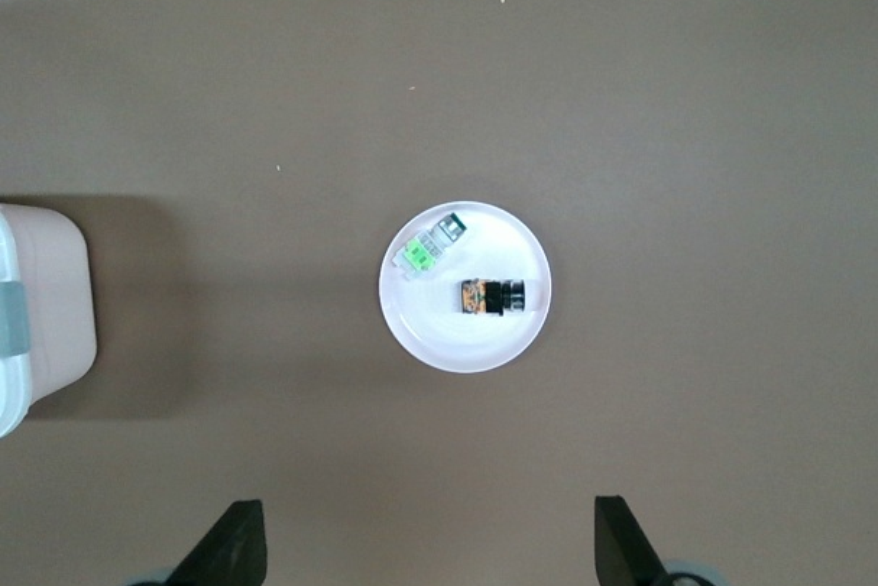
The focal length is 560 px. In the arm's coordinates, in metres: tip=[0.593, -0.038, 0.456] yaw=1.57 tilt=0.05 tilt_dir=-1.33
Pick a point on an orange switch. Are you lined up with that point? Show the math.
Orange switch: pixel (492, 298)
Spot straight below the gripper: (473, 308)
Gap right in the picture ≈ 0.020 m
Gap up in the picture ≈ 0.009 m
Picture right, in the arm's axes = (cos(yaw), sin(yaw)) = (cos(1.57), sin(1.57)) = (0.001, 1.000)
Picture up, in the arm's axes = (-sin(yaw), cos(yaw)) = (-1.000, 0.001)
Move = gap right × picture right + gap up × picture up = 0.020 × (0.001, 1.000) + 0.009 × (-1.000, 0.001) = (-0.009, 0.020) m
Target = tip + move = (0.593, -0.038) + (-0.009, 0.020) = (0.584, -0.018) m
Distance to move = √((-0.009)² + 0.020²) = 0.022 m
Lined up (within 0.02 m)? 0.022 ≥ 0.02, so no
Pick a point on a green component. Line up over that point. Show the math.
Green component: pixel (421, 258)
Spot straight below the gripper: (473, 308)
Gap right in the picture ≈ -0.053 m
Gap up in the picture ≈ 0.053 m
Picture right, in the arm's axes = (cos(yaw), sin(yaw)) = (cos(1.57), sin(1.57)) = (0.001, 1.000)
Picture up, in the arm's axes = (-sin(yaw), cos(yaw)) = (-1.000, 0.001)
Move = gap right × picture right + gap up × picture up = -0.053 × (0.001, 1.000) + 0.053 × (-1.000, 0.001) = (-0.053, -0.053) m
Target = tip + move = (0.593, -0.038) + (-0.053, -0.053) = (0.540, -0.091) m
Distance to move = √((-0.053)² + (-0.053)²) = 0.075 m
Lined up before moving (within 0.02 m)? 0.075 ≥ 0.02, so no
